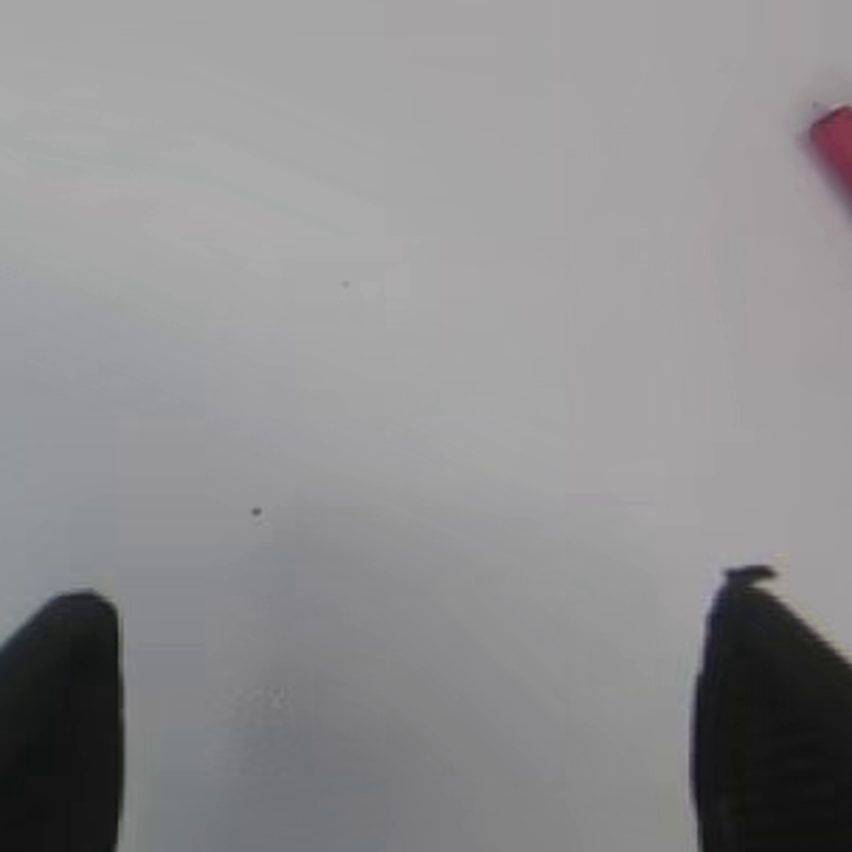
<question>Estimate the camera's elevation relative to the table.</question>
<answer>Roughly 324 mm</answer>
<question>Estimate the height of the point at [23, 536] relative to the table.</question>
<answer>Roughly 0 mm</answer>
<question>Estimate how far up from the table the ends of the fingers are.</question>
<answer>Roughly 207 mm</answer>
